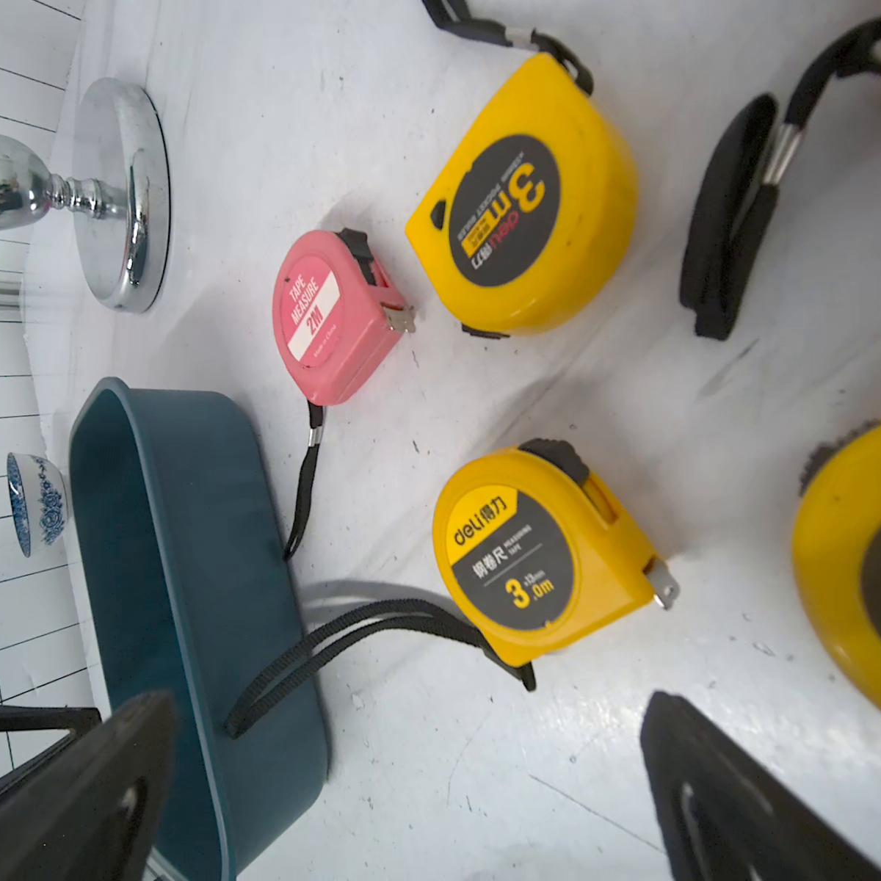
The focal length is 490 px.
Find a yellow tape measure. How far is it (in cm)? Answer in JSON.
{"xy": [547, 561], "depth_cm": 13.0}
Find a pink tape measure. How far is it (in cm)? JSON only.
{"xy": [341, 316], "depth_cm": 18.6}
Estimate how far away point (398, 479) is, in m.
0.204
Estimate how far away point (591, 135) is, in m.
0.111
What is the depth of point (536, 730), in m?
0.169
